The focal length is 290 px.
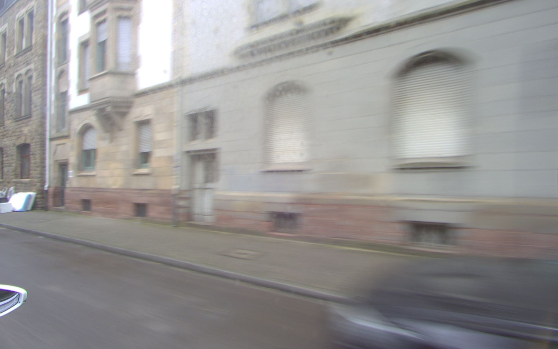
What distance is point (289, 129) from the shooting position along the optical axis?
7637 mm

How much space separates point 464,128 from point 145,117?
397 inches

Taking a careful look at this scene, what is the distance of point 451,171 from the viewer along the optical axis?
5.43 meters

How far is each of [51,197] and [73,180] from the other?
2.34 m

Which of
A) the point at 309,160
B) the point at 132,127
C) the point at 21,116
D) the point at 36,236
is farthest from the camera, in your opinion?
the point at 21,116

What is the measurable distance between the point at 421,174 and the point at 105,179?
472 inches

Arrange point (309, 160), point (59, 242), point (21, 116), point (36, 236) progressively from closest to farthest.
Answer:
1. point (309, 160)
2. point (59, 242)
3. point (36, 236)
4. point (21, 116)

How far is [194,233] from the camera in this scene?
840 cm

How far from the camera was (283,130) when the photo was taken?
25.2 ft

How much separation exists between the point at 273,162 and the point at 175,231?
3.73 metres

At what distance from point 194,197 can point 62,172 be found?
32.4ft

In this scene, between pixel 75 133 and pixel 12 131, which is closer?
pixel 75 133

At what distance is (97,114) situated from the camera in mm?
11556

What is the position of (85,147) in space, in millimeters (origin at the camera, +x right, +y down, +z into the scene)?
(-9061, -1477, 13362)

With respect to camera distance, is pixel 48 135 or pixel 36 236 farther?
pixel 48 135

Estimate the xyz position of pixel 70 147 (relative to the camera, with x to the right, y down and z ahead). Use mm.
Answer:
(-10054, -1487, 13733)

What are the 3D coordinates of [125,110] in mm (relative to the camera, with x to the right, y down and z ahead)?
(-5975, -2597, 11095)

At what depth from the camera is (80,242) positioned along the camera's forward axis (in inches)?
307

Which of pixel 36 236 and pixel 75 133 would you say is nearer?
pixel 36 236

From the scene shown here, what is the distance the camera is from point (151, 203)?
10.2 metres

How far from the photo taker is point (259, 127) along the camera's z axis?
785 centimetres

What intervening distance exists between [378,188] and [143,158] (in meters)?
9.11

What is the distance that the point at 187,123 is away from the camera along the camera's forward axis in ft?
31.0
